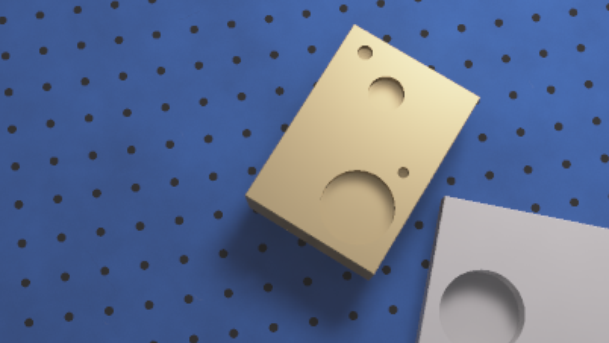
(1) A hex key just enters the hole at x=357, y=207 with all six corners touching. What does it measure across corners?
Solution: 4.4 cm
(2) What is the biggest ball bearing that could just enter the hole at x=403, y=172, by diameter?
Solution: 0.7 cm
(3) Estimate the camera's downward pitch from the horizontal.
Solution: 78°
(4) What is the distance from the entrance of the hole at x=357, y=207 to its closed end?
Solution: 0.7 cm
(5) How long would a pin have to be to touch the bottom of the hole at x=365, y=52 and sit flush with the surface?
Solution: 0.5 cm
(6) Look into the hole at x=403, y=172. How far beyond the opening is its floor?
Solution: 0.5 cm
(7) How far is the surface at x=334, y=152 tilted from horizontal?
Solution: 0°
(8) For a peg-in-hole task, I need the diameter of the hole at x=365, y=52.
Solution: 0.9 cm
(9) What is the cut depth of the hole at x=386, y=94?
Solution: 0.7 cm
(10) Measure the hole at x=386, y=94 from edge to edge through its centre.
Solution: 2.2 cm
